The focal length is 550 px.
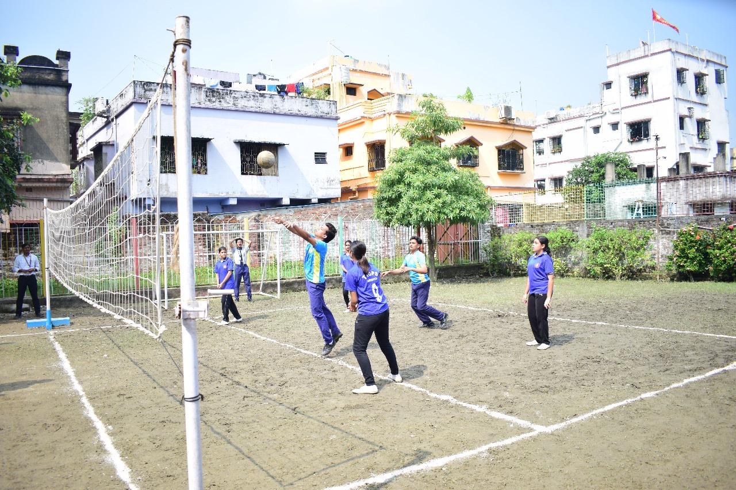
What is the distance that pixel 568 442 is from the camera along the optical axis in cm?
470

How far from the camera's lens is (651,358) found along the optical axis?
7465mm

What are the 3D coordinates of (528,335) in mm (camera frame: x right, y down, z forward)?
(2701, 1527, 9312)

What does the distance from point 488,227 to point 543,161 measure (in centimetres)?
2296

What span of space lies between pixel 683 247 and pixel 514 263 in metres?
5.85

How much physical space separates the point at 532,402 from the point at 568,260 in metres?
15.2

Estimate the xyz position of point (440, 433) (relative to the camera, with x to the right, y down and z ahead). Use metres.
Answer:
(0.66, 1.71, 5.03)

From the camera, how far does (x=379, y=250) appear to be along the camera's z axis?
2033cm

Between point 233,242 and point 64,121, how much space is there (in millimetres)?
12185

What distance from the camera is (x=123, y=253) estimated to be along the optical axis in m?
8.57

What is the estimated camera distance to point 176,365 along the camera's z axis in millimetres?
8016

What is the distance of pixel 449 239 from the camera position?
71.9 feet

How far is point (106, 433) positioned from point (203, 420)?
0.88 meters

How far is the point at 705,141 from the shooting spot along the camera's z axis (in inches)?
1452

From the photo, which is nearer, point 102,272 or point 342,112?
point 102,272

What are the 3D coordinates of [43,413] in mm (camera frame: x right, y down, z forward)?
(-3464, 1804, 5914)

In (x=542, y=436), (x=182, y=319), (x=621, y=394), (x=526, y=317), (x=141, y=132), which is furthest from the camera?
(x=141, y=132)

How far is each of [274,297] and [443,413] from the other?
37.1 feet

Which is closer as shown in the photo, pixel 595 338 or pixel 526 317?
pixel 595 338

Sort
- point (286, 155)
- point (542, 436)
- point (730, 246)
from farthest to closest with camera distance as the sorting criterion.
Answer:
1. point (286, 155)
2. point (730, 246)
3. point (542, 436)

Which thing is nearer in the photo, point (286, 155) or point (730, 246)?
point (730, 246)

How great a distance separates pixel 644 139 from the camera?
3653 cm

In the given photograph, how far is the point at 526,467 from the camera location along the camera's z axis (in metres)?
4.25
